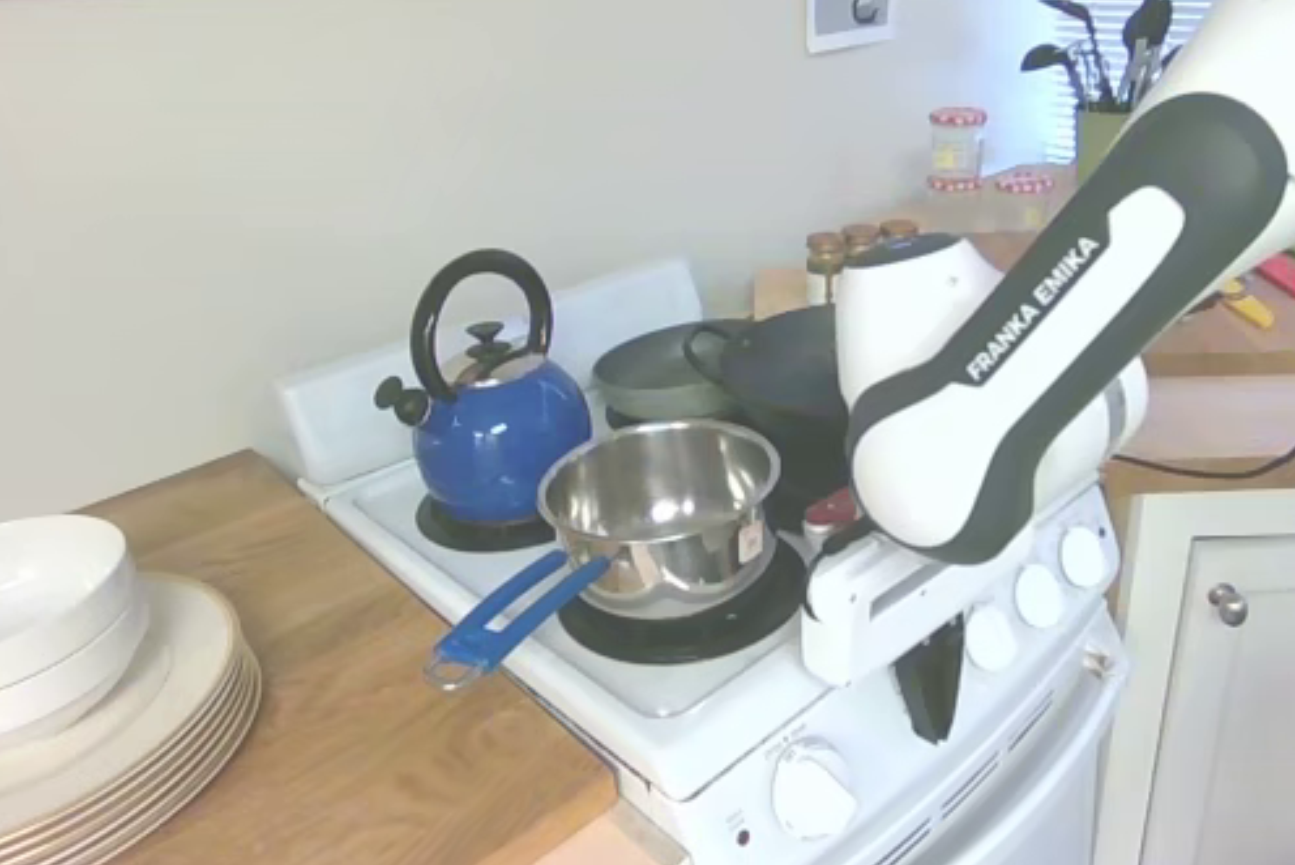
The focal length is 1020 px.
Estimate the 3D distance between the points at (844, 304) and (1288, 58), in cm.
27.5
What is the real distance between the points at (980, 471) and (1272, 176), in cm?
16.7
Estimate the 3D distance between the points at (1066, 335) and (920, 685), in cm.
34.7
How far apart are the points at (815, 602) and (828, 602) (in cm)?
0.8
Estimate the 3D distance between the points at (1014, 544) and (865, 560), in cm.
14.5
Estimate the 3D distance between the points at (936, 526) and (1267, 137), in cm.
21.4
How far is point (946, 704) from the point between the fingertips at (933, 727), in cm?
2.6
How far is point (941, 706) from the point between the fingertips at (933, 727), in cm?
2.9
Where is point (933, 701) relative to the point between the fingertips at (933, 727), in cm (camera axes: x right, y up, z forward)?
-0.6, 2.7, -2.6
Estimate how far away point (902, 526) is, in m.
0.490
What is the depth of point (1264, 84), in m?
0.369
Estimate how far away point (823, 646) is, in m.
0.610
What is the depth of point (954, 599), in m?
0.664
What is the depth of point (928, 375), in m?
0.468
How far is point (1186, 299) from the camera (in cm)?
39.5
